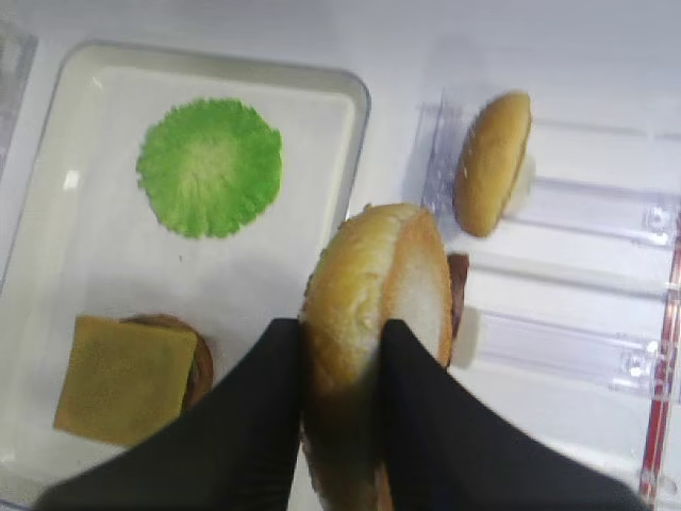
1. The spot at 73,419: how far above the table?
0.045 meters
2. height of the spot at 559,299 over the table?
0.000 meters
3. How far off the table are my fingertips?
0.253 meters
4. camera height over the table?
0.376 meters
